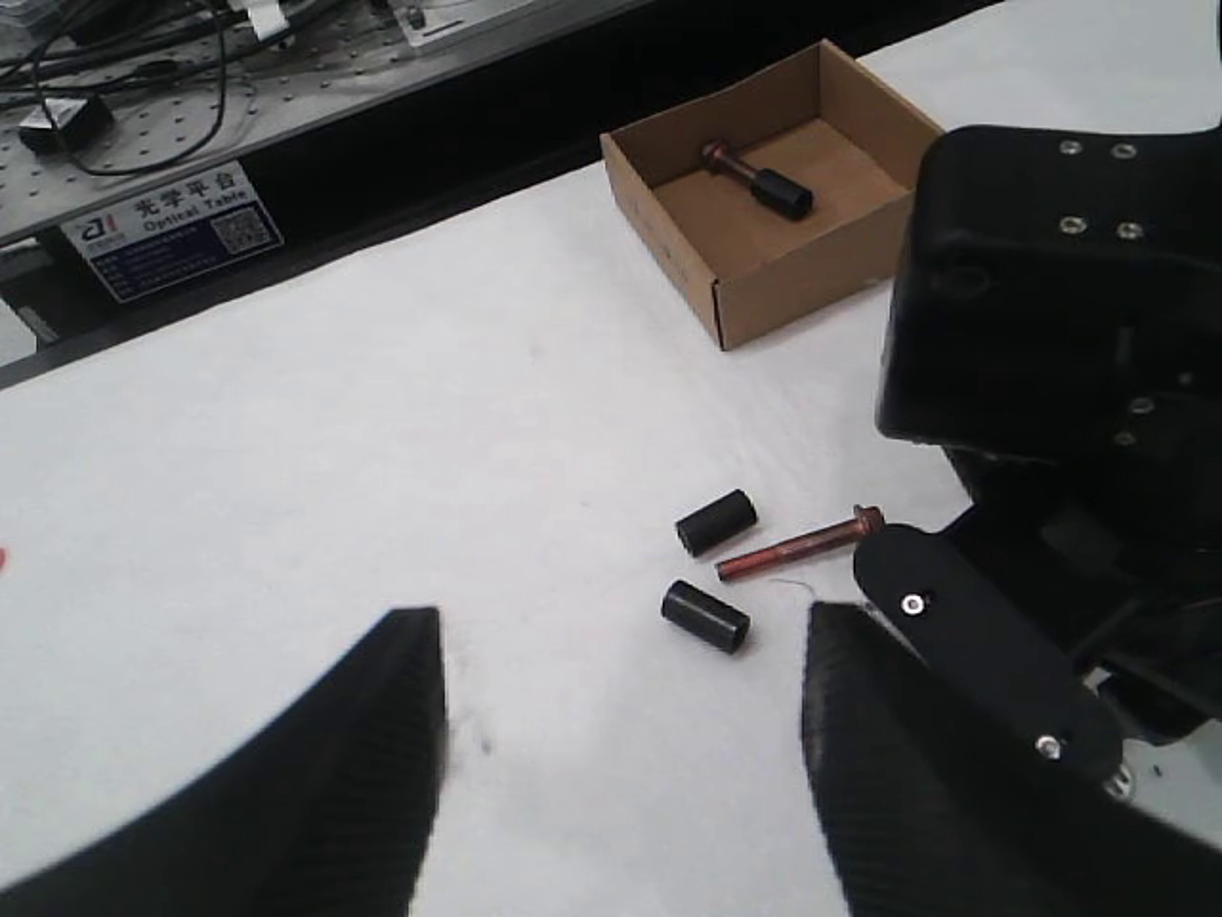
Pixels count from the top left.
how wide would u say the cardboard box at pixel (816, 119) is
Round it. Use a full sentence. The span of the cardboard box at pixel (816, 119) from edge to edge is 16 cm.
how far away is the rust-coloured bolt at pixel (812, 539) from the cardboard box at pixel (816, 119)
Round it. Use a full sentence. The rust-coloured bolt at pixel (812, 539) lies at a distance from the cardboard box at pixel (816, 119) of about 31 cm.
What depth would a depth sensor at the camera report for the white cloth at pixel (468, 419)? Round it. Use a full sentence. The photo places the white cloth at pixel (468, 419) at a depth of 49 cm.
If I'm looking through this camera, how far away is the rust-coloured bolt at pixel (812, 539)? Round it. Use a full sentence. Looking through the camera, the rust-coloured bolt at pixel (812, 539) is about 39 cm away.
